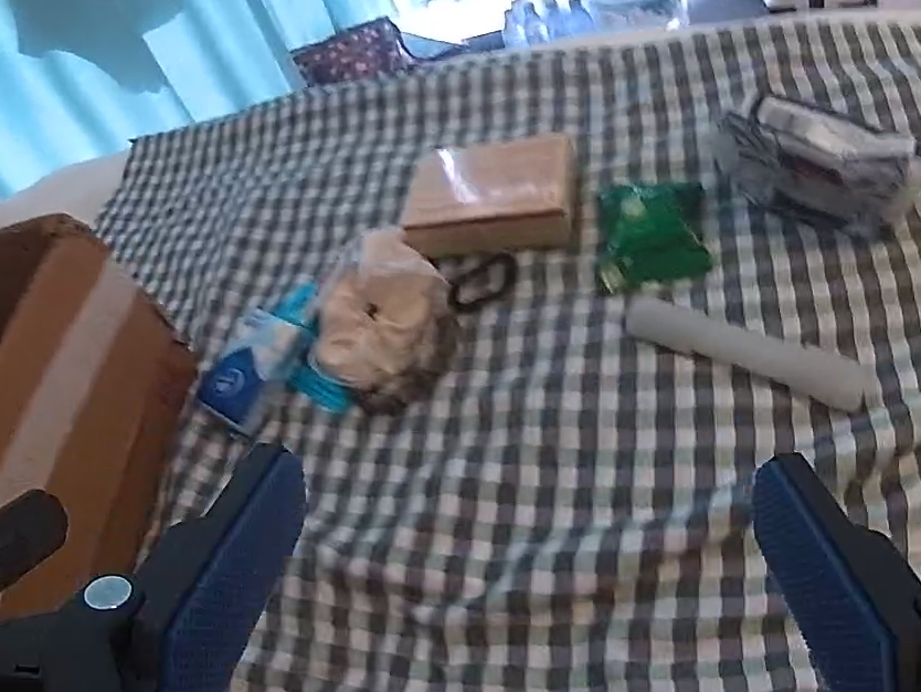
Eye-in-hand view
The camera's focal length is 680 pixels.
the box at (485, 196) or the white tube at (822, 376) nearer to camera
the white tube
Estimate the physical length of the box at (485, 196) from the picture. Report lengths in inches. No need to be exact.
roughly 4in
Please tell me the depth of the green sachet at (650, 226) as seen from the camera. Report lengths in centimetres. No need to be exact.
roughly 37cm
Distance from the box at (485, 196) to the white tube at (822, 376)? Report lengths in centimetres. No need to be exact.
roughly 22cm
